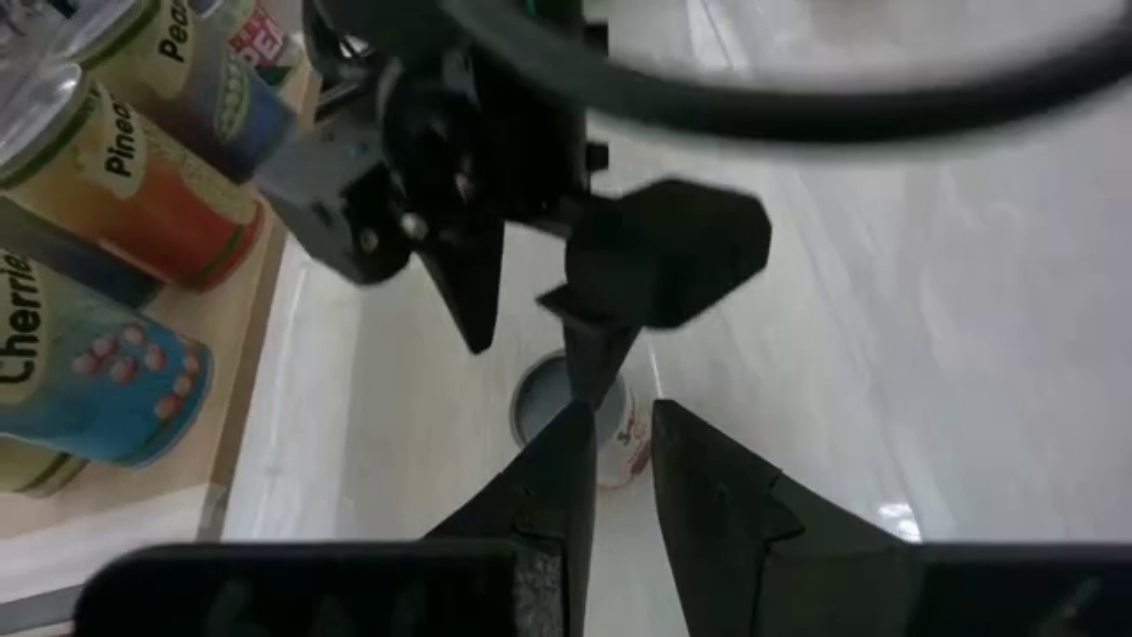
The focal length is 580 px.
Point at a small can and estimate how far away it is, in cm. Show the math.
Pixel: (103, 377)
Edge pixels: (44, 445), (112, 303)
Apparent size = sqrt((112 - 44)**2 + (445 - 303)**2) = 157 px
Physical size ~ 6.1 cm
Depth = focal length * physical size / apparent size = 580 * 6.1 / 157 = 22.5 cm
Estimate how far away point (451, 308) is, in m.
0.26
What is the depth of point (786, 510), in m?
0.07
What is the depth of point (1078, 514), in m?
0.23
